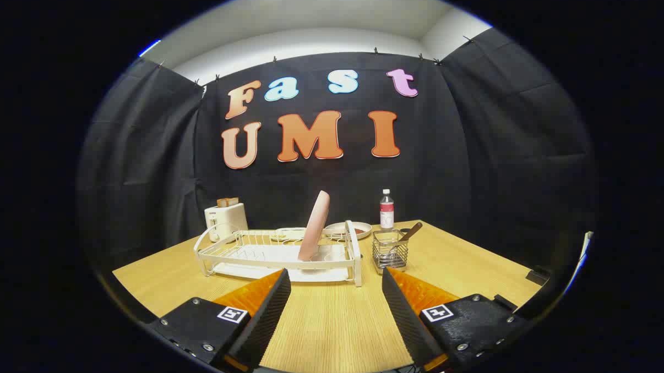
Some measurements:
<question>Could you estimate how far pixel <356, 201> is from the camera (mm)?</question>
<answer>It's 906mm away.</answer>
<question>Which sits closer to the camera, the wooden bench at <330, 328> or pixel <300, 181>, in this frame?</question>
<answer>The wooden bench at <330, 328> is nearer the lens.</answer>
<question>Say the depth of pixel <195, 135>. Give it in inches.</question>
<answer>Around 36.1in.</answer>
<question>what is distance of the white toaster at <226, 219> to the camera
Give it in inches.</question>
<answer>Close to 23.7in.</answer>
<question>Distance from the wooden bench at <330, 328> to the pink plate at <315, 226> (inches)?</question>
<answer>Estimated: 9.6in.</answer>
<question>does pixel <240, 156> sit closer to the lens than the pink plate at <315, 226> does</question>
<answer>No</answer>
